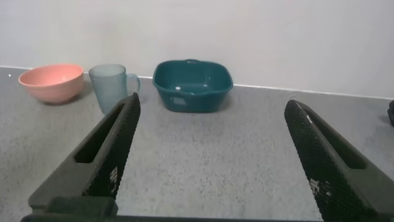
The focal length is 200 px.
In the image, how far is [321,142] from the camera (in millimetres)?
87

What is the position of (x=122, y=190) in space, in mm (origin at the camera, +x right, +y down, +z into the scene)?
(-123, 130, 334)

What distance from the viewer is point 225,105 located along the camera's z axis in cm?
58.9

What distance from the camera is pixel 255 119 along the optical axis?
1.754ft

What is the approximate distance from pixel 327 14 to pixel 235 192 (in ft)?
1.87

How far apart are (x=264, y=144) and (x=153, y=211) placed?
0.28 metres

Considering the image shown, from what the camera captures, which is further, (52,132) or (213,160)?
(52,132)

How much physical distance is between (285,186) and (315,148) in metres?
0.31

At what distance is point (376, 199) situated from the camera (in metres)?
0.07

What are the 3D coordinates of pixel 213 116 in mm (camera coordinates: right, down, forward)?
(47, 10, 532)

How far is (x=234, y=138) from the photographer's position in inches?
18.25

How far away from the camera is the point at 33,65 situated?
0.71 metres

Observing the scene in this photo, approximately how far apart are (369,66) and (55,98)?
0.94 meters

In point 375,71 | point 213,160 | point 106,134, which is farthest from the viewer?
point 375,71

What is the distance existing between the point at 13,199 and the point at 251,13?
67.7cm

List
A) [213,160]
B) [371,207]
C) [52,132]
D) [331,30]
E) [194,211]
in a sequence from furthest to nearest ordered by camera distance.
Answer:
[331,30]
[52,132]
[213,160]
[194,211]
[371,207]

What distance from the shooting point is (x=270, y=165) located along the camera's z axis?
400 mm

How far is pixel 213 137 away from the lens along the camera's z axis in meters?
0.46

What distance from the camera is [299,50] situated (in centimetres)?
62.8

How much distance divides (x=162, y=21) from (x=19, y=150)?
486 mm

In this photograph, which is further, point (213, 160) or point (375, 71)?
point (375, 71)

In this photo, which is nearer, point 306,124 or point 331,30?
point 306,124

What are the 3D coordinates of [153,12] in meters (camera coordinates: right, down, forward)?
(-0.127, -0.304, 0.600)
